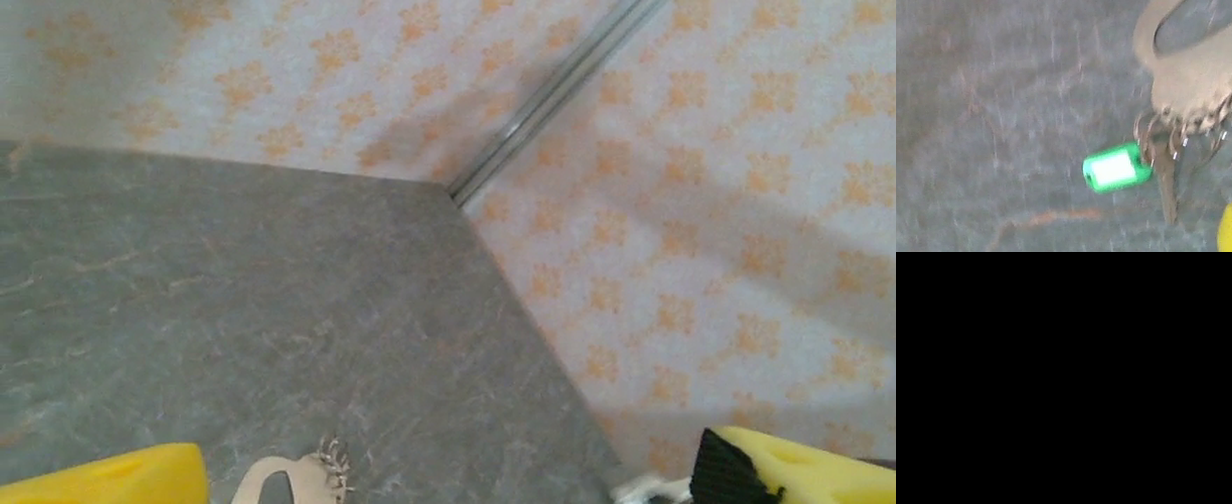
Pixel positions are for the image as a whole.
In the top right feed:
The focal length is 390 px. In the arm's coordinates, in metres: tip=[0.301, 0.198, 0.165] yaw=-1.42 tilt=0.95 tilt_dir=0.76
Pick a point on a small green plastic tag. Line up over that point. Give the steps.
Small green plastic tag: at (1117, 168)
Where the gripper would land: (1200, 198)
Error right in the picture: about -0.037 m
Error up in the picture: about 0.016 m
Picture right, in the arm's axes = (cos(yaw), sin(yaw)) = (cos(-1.42), sin(-1.42)) = (0.150, -0.989)
Picture up, in the arm's axes = (-sin(yaw), cos(yaw)) = (0.989, 0.150)
Move = error right * picture right + error up * picture up = -0.037 * (0.150, -0.989) + 0.016 * (0.989, 0.150) = (0.010, 0.039) m
New position = tip + move = (0.301, 0.198) + (0.010, 0.039) = (0.311, 0.237) m
Length of the move = sqrt(0.010^2 + 0.039^2) = 0.040 m
Lined up to begin with (within 0.02 m)? 0.040 >= 0.02, so no
